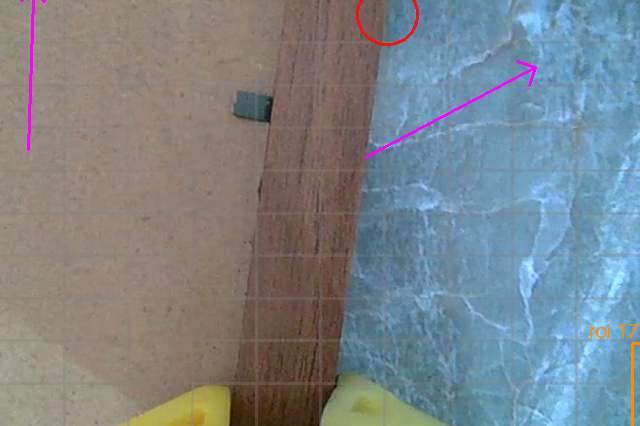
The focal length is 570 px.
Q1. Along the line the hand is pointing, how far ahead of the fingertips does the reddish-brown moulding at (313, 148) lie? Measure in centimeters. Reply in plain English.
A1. To be level with the reddish-brown moulding at (313, 148), the gripper must still advance 1.4 centimetres.

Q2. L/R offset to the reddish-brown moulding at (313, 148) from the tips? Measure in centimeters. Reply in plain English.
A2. The lateral shift required before the jaws line up with the reddish-brown moulding at (313, 148) is 0.5 centimetres right.

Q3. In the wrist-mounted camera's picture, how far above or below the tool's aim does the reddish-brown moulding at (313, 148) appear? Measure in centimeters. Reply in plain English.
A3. The up/down offset of the reddish-brown moulding at (313, 148) from the tool axis, in the gripper frame, is 4.1 centimetres up.

